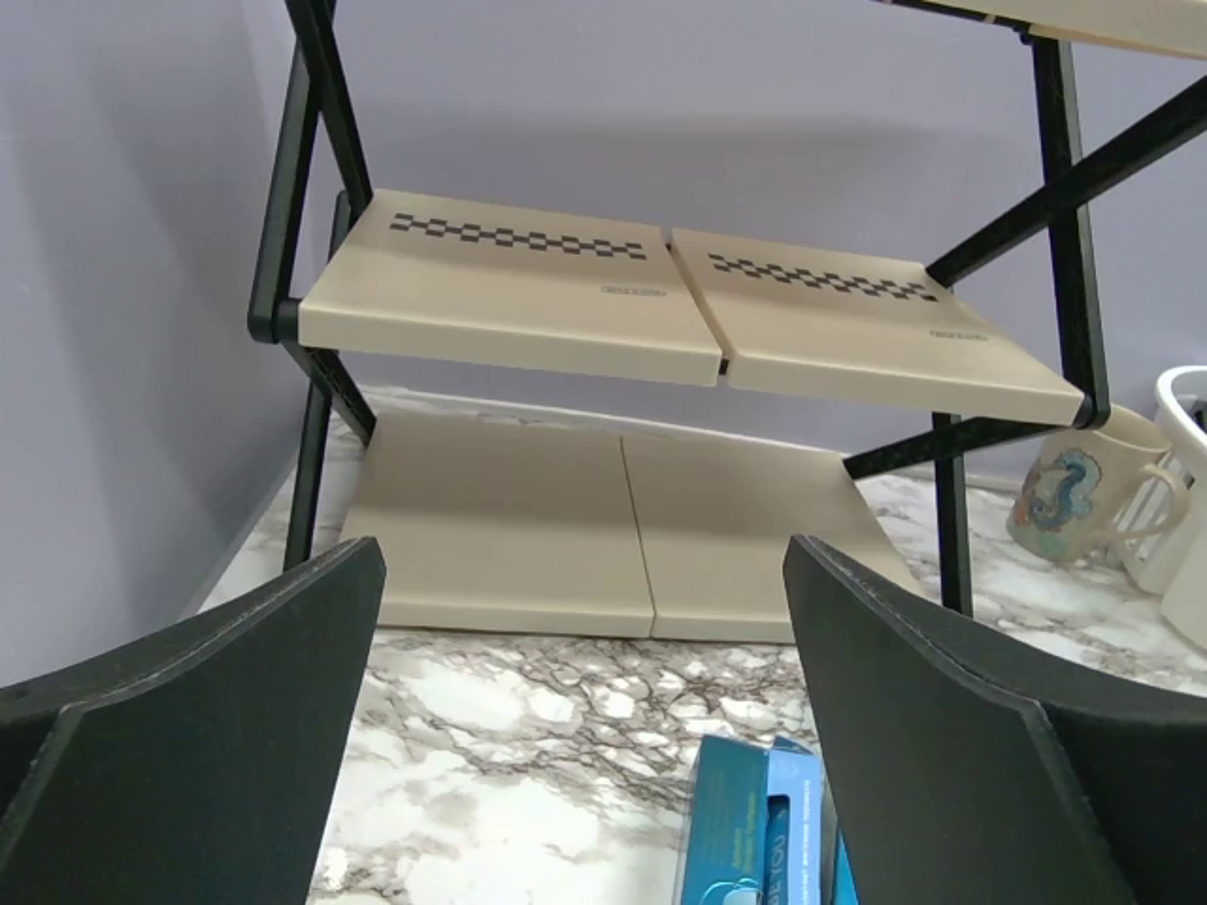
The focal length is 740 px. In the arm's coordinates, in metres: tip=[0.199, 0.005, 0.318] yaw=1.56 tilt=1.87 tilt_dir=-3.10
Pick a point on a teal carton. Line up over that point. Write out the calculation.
Teal carton: pixel (755, 830)
Where the gripper would land: below the image
Error right in the image ≈ 0.126 m
Error up in the image ≈ 0.104 m
Image right, in the arm's axes = (cos(yaw), sin(yaw)) = (cos(1.56), sin(1.56)) = (0.011, 1.000)
Image up, in the arm's axes = (-sin(yaw), cos(yaw)) = (-1.000, 0.011)
Move = error right × image right + error up × image up = 0.126 × (0.011, 1.000) + 0.104 × (-1.000, 0.011) = (-0.103, 0.127) m
Goal = tip + move = (0.199, 0.005) + (-0.103, 0.127) = (0.096, 0.132) m
Distance to move = √((-0.103)² + 0.127²) = 0.164 m
Lined up already (within 0.02 m)? 0.164 ≥ 0.02, so no
